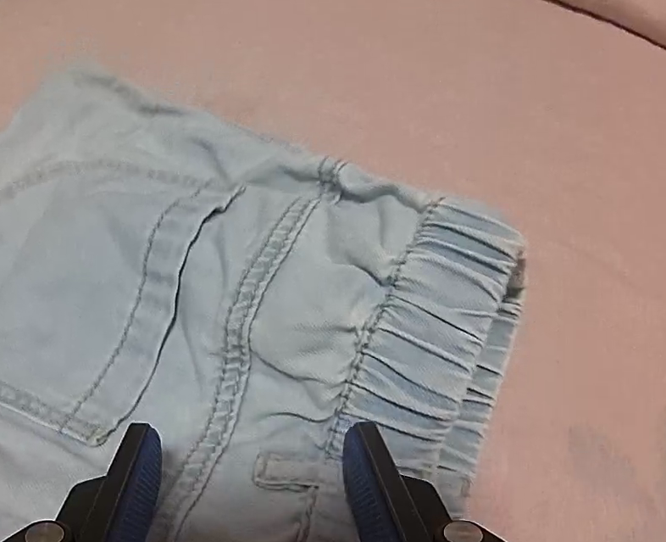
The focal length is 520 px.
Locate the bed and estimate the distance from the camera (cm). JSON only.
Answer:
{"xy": [638, 128], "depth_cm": 28.6}

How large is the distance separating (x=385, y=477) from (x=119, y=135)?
170 mm

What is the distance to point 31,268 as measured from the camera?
153 millimetres

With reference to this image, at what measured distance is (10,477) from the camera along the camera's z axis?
0.118 metres

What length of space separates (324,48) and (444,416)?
0.257 m

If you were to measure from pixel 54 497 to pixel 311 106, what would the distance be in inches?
8.70

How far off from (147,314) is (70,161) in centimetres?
8.7

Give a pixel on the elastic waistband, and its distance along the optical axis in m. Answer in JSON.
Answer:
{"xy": [452, 306], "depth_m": 0.131}

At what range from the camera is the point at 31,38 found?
321 millimetres

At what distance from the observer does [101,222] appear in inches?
6.29

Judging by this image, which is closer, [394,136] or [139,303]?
[139,303]

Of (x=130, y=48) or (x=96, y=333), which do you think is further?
(x=130, y=48)

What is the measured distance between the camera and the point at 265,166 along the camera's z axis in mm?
174

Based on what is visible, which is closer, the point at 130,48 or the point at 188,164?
the point at 188,164

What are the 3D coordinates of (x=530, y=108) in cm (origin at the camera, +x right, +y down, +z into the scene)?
(11.9, -9.5, 28.2)

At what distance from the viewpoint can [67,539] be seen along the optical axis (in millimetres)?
65

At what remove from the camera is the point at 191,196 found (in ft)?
0.536

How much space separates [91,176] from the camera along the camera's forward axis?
7.02 inches

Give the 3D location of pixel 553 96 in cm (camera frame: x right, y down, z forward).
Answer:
(14.2, -10.9, 29.5)
